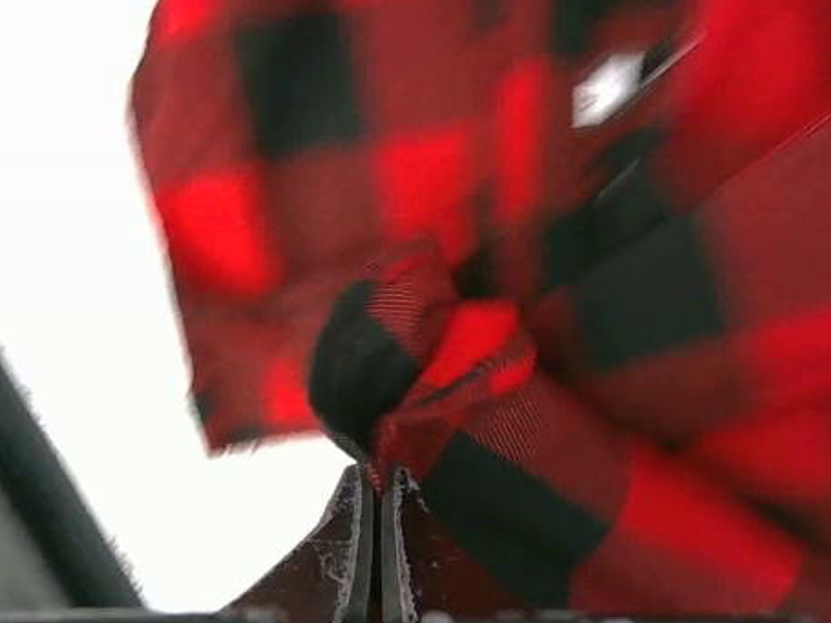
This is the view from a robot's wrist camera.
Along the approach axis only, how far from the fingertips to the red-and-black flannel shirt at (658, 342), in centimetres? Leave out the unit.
3.8
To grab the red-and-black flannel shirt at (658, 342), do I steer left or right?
right
